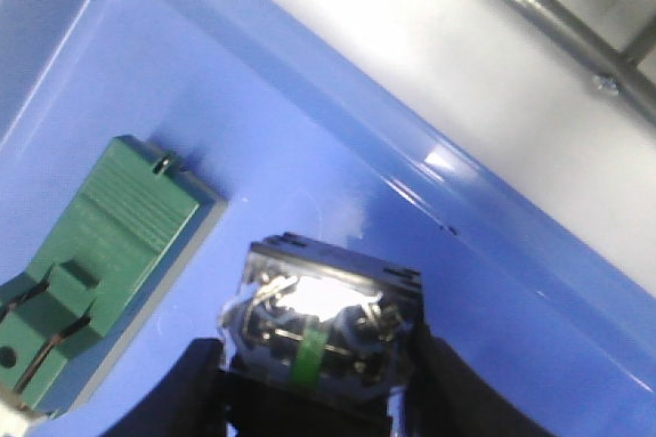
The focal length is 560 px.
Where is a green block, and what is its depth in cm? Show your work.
Location: (112, 239)
Opposite edges: (3, 383), (172, 154)
Apparent span = √((172 - 3)² + (383 - 154)²) = 285 px
Real span ≈ 10.8 cm
Depth = focal length × real span / apparent span = 560 × 10.8 / 285 = 21.2 cm
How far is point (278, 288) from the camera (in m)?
0.11
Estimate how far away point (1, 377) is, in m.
0.22
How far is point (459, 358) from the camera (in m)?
0.11
